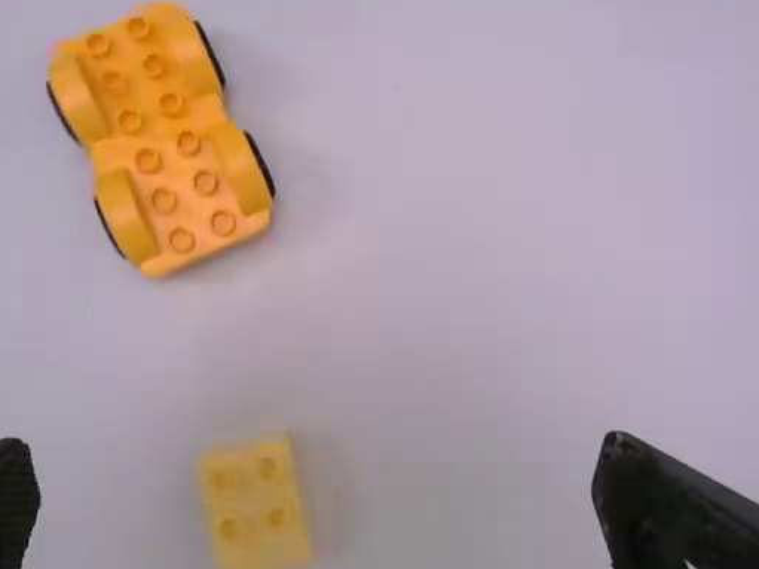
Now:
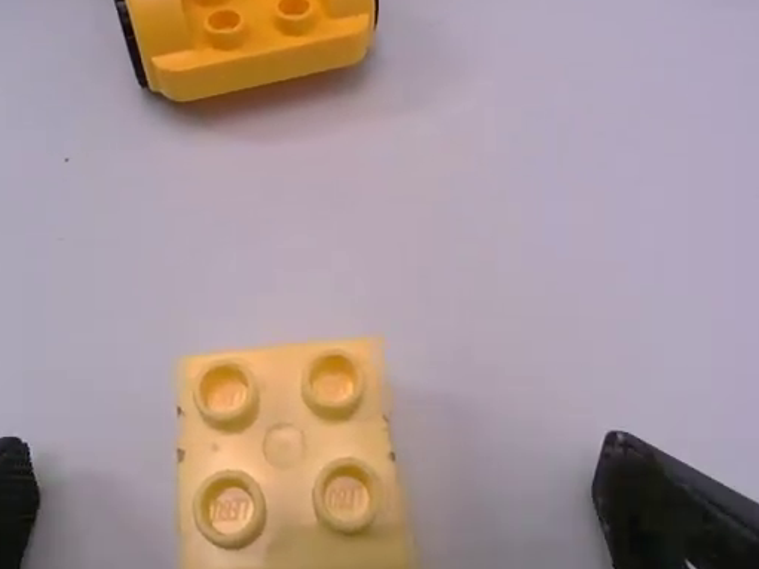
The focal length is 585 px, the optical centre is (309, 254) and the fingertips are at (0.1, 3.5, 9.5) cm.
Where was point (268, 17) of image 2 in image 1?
[206, 226]
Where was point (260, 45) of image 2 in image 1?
[204, 247]
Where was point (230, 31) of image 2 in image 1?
[185, 246]
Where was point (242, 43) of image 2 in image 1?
[194, 248]
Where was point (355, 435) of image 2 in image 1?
[279, 492]
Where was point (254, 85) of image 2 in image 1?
[204, 259]
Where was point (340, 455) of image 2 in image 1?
[274, 503]
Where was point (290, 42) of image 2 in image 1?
[222, 241]
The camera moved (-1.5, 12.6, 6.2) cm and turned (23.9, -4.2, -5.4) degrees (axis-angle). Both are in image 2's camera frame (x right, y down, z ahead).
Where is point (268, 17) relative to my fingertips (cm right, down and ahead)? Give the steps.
Match in image 1: (206, 226)
Lens distortion: small
With the camera's turn undone = (206, 226) rotated by (-23.9, 4.2, 5.4) degrees = (236, 471)
Parallax in y = 471 − 17 = 454 px
Pixels from centre = 471 − 254 = 217 px
Depth = (focal length × move down − pixels from centre × move ahead) / parallax = (585 × 12.6 − 217 × 6.2) / 454 = (7371 − 1345.4) / 454 = 6025.6 / 454 = 13.3 cm
Right of the camera = (x − centre x) × depth / focal length = (268 − 309) × 13.3 / 585 = -0.9 cm
Down from the camera = (y − centre y) × depth / focal length = (17 − 254) × 13.3 / 585 = -5.4 cm
Offset = (right, down, depth) − fingertips = (-0.9, -5.4, 13.3) − (0.1, 3.5, 9.5) = (-1.0, -8.9, 3.8) cm
Between the fingers? no
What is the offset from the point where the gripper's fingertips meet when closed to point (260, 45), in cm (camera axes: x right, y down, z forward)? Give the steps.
Match in image 1: (204, 247)
Lens distortion: small
With the camera's turn undone = (204, 247) rotated by (-23.9, 4.2, 5.4) degrees = (230, 494)
Parallax in y = 494 − 45 = 449 px
Pixels from centre = 494 − 254 = 240 px
Depth = (focal length × move down − pixels from centre × move ahead) / parallax = (585 × 12.6 − 240 × 6.2) / 449 = (7371 − 1488) / 449 = 5883 / 449 = 13.1 cm
Right of the camera = (x − centre x) × depth / focal length = (260 − 309) × 13.1 / 585 = -1.1 cm
Down from the camera = (y − centre y) × depth / focal length = (45 − 254) × 13.1 / 585 = -4.7 cm
Offset = (right, down, depth) − fingertips = (-1.1, -4.7, 13.1) − (0.1, 3.5, 9.5) = (-1.2, -8.2, 3.6) cm
Between the fingers? no
